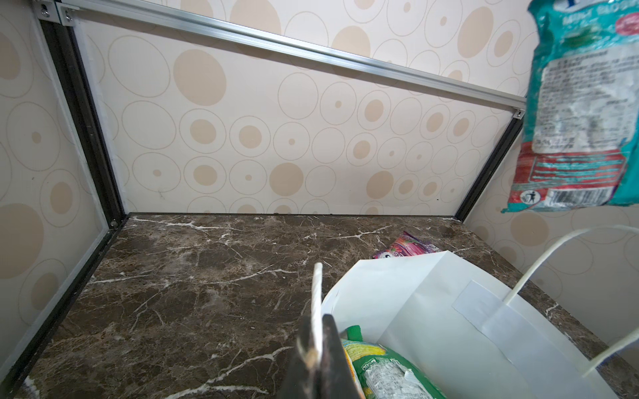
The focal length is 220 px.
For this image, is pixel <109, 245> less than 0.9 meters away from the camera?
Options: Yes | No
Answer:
Yes
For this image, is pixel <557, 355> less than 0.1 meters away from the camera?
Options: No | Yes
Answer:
No
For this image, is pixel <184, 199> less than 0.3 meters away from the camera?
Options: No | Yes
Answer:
No
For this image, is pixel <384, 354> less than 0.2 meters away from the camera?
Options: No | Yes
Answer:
No
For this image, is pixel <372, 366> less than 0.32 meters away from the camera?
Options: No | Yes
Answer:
Yes
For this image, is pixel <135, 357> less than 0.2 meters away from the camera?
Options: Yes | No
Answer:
No
